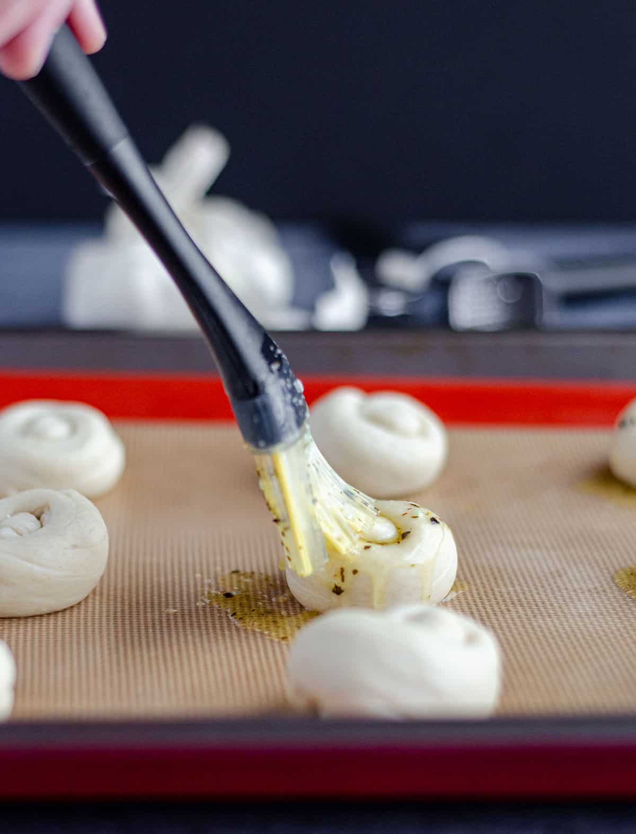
What does the white dough ball at (396, 664) measure lengthwise? Give it in cm. Leave out the unit. 5.9
Could you estimate how far the white dough ball at (396, 664) is from the camera? Give it in cm. Leave out the unit. 40.3
dist the white dough ball at (396, 664) to the pastry brush at (217, 318)? Give it in cm. Leave out the unit. 11.2
